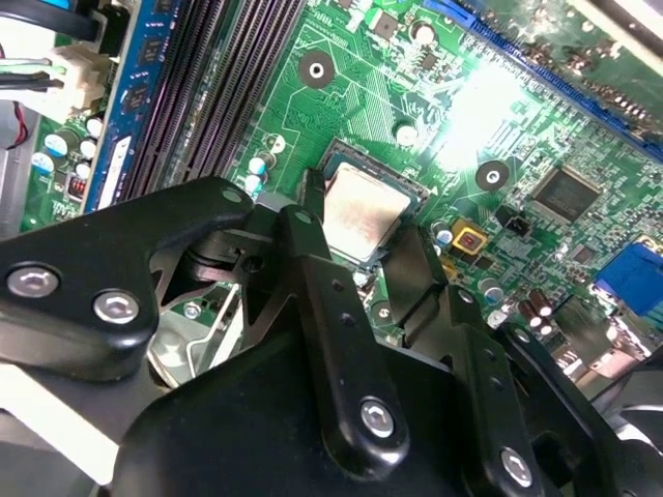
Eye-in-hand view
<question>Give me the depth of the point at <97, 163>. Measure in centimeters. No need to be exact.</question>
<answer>12 cm from the camera.</answer>
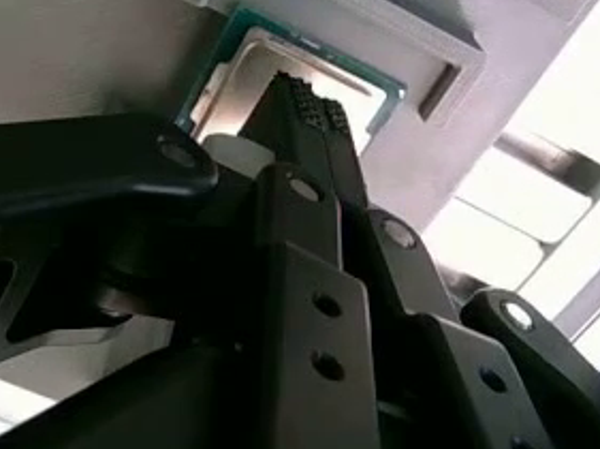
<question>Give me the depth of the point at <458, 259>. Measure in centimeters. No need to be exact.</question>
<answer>21 cm from the camera.</answer>
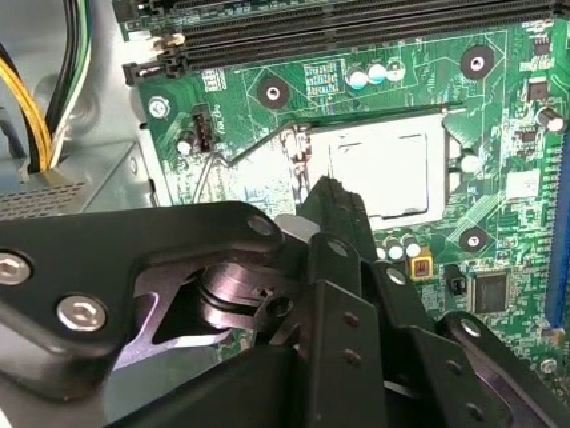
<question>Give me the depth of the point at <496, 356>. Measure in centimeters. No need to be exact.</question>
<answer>11 cm from the camera.</answer>
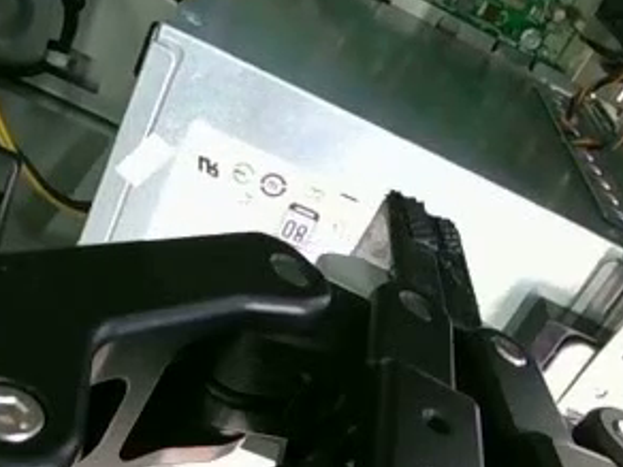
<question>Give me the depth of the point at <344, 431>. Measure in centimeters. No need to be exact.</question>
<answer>10 cm from the camera.</answer>
